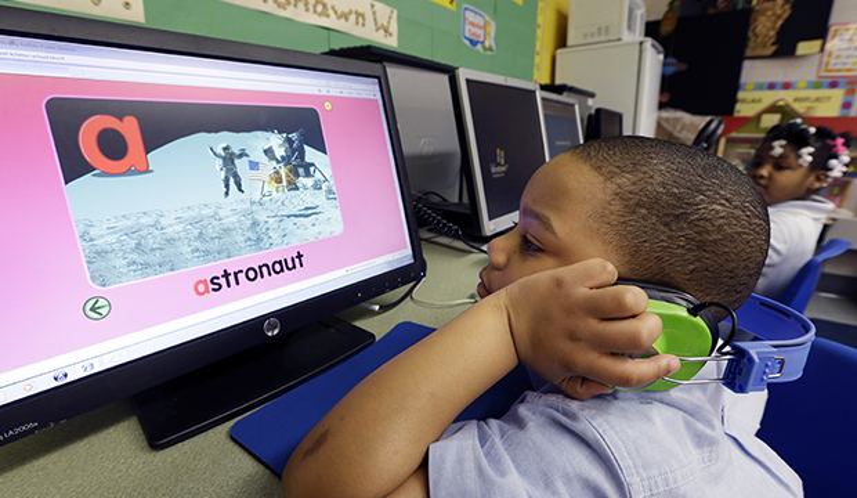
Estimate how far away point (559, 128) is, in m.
1.501
